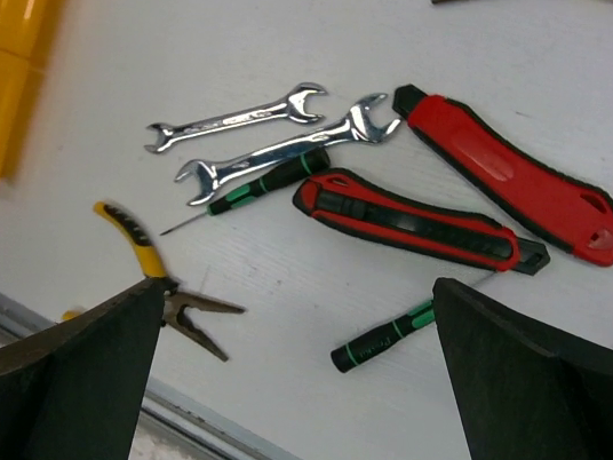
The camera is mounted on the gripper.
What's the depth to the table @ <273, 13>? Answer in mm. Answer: 319 mm
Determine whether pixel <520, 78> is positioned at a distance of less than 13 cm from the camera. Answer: no
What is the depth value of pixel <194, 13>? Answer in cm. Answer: 33.9 cm
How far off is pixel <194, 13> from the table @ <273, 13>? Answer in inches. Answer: 2.6 in
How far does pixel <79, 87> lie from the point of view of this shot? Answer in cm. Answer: 37.3 cm
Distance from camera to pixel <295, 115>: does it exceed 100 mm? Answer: yes
